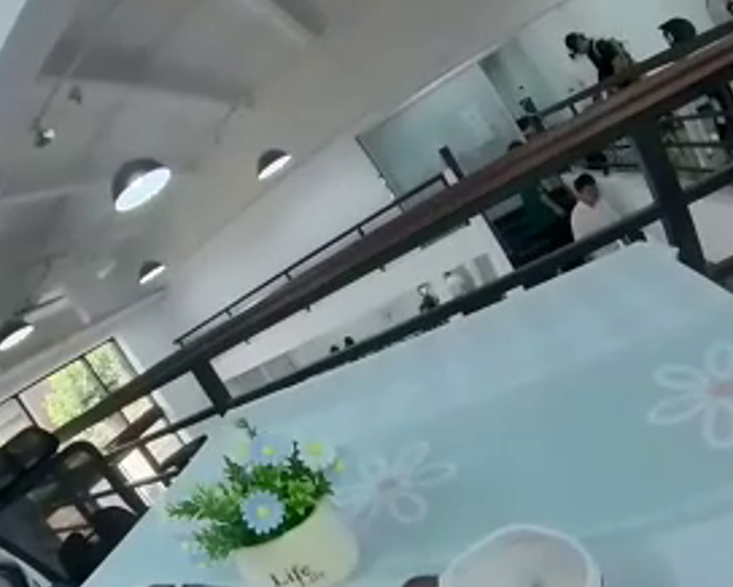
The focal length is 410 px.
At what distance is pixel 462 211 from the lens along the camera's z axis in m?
0.940

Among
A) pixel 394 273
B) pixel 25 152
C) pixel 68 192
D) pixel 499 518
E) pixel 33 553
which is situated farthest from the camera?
pixel 394 273

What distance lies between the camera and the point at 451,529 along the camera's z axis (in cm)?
37.7

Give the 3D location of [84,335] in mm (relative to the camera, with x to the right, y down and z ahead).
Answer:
(-3731, 461, 4595)

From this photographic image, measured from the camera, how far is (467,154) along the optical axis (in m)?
6.042

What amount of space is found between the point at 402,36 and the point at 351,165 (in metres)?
1.867

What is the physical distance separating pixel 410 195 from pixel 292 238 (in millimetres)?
1746

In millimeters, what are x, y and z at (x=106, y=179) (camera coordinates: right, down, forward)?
(-2980, -1557, 4274)

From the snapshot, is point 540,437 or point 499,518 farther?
point 540,437

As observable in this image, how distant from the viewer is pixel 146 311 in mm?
5474

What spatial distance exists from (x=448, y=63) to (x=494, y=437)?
6.101 metres

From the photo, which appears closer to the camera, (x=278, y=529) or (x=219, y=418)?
(x=278, y=529)

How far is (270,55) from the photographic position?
5221 mm

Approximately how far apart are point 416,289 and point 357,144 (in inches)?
81.71

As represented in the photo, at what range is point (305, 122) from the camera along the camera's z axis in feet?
19.193

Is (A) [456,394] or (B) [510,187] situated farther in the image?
(B) [510,187]

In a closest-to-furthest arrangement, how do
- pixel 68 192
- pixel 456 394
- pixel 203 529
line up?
pixel 203 529
pixel 456 394
pixel 68 192

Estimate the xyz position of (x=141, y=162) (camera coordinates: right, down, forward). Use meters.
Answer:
(-1.548, -1.042, 2.686)

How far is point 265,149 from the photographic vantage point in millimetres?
5874

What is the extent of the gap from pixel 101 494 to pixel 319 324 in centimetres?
438.8

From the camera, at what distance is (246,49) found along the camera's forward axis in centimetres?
476.0

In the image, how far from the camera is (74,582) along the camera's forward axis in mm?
787

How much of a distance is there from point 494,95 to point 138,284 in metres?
5.620
